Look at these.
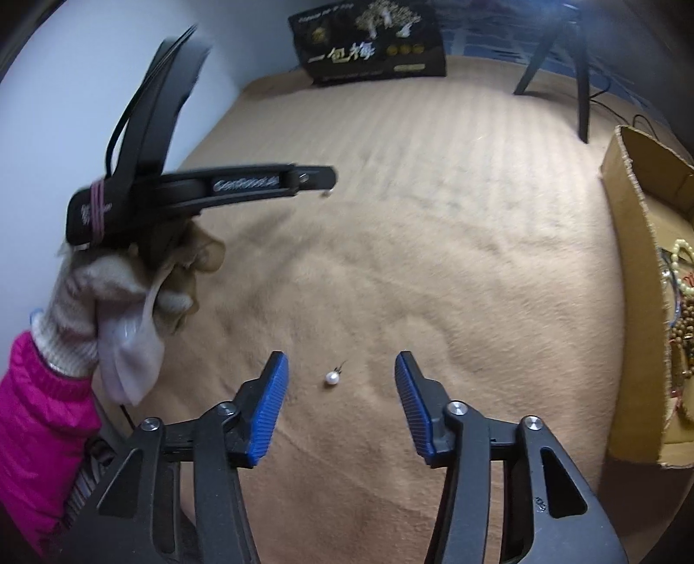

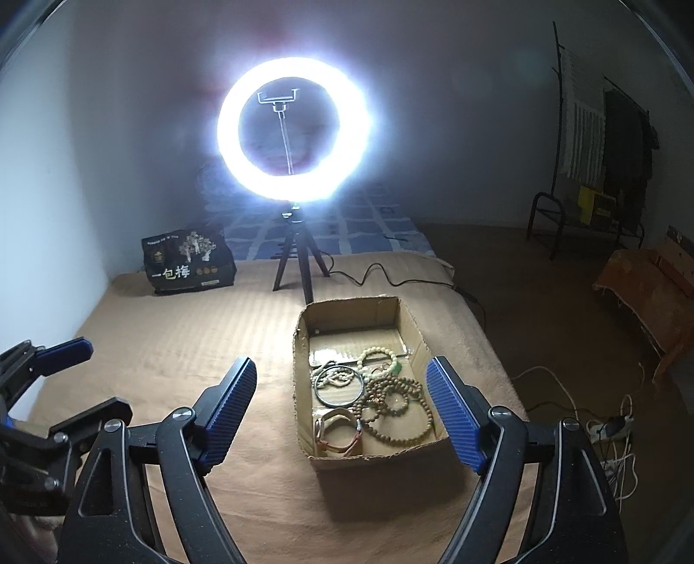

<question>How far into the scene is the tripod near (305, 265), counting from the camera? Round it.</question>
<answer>About 51 centimetres.</answer>
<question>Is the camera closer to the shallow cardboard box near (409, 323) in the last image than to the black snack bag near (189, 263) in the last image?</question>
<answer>yes</answer>
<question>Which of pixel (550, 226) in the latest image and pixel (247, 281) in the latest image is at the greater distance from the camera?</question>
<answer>Looks like pixel (550, 226) in the latest image.</answer>
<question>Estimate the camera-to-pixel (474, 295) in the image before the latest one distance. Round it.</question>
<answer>The depth is 16 centimetres.</answer>
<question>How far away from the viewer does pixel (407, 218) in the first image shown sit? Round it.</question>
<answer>20 centimetres or so.</answer>
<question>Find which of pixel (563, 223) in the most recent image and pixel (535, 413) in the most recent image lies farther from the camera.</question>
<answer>Looks like pixel (563, 223) in the most recent image.</answer>
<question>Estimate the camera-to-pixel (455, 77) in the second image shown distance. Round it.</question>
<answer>Approximately 117 centimetres.</answer>
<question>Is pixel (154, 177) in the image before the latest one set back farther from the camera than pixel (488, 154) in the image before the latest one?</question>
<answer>no</answer>
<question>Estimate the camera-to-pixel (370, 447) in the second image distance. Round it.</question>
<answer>Depth: 28 centimetres.</answer>
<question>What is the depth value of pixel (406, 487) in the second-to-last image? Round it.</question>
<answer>It's roughly 12 centimetres from the lens.</answer>
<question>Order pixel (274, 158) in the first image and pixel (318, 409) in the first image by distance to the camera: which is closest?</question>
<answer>Pretty sure it's pixel (318, 409) in the first image.</answer>
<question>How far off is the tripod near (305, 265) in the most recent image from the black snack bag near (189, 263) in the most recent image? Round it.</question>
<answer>roughly 30 centimetres</answer>
